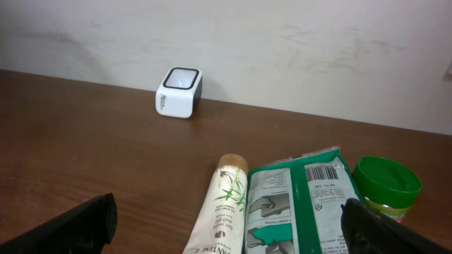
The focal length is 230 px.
[request] Identify the one nearer the gripper fingertips: the tube @ 222,207 or the jar @ 385,185.
[reply] the tube
[request] Is the pouch @ 300,204 positioned to the left or right of the gripper in this frame?
[reply] right
[request] Forward distance along the gripper's axis, fingertips to the pouch @ 300,204? Use cm.
[reply] 13.3 cm
